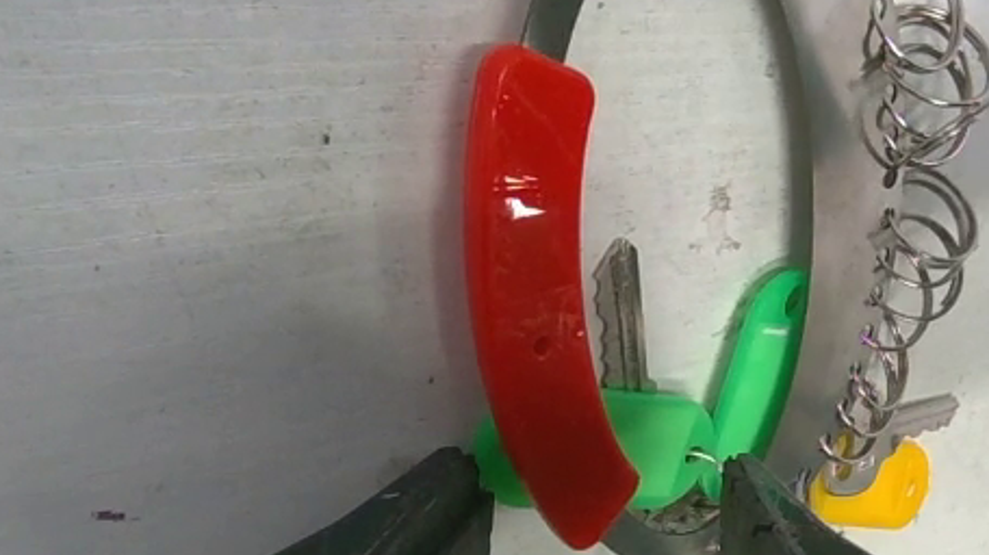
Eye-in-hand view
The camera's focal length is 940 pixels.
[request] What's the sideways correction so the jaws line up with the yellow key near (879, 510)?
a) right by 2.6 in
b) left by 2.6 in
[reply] a
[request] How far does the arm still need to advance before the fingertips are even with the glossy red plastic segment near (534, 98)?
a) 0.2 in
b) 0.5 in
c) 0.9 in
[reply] c
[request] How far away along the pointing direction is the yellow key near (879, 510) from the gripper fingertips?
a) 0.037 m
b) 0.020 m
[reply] a
